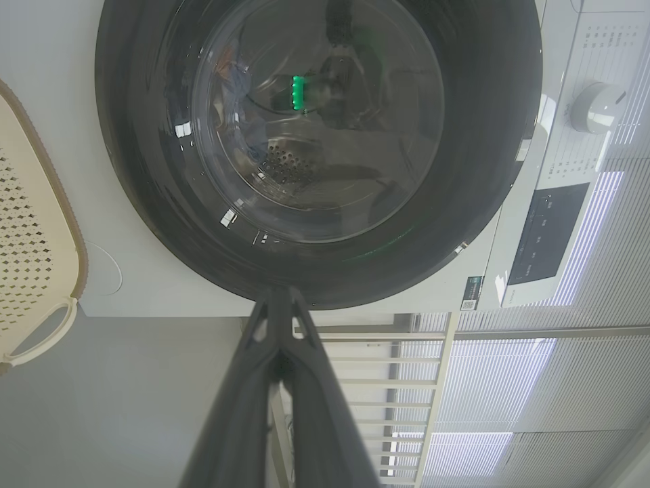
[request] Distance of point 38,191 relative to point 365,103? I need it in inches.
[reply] ~16.5 in
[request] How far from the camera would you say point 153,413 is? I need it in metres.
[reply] ~0.780 m
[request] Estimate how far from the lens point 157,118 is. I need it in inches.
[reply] ~14.1 in
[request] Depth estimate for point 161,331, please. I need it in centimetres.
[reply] ~85.7 cm
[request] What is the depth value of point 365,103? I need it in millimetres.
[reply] ~411 mm
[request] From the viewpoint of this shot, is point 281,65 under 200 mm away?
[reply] no
